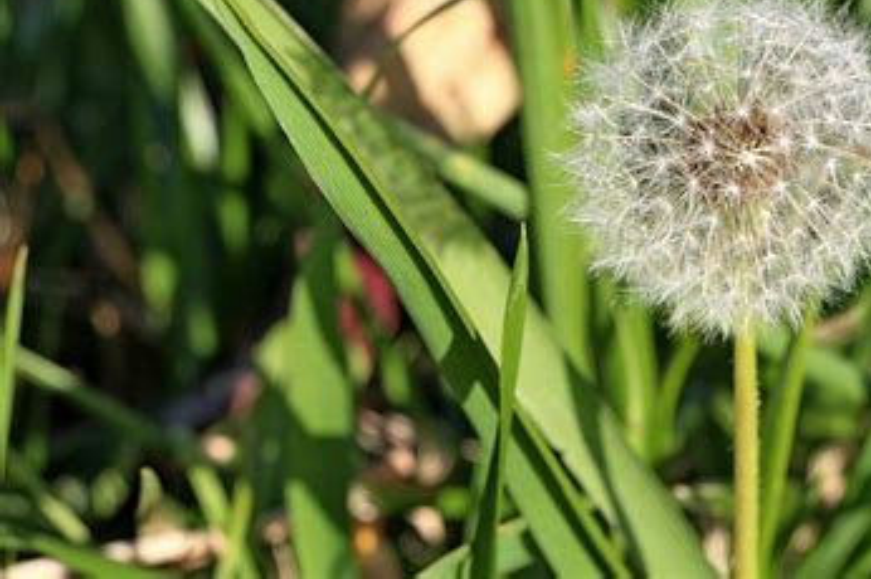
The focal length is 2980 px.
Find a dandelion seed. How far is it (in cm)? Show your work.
Location: (738, 157)
Endpoints: (630, 285), (852, 23)
Span in pixels = √((852 - 630)² + (285 - 23)²) = 343 px
True span ≈ 4.0 cm
Distance = focal length × true span / span in pixels = 2980 × 4.0 / 343 = 34.8 cm
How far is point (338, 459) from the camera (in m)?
0.408
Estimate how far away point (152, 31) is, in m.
0.500
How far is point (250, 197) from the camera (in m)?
0.513
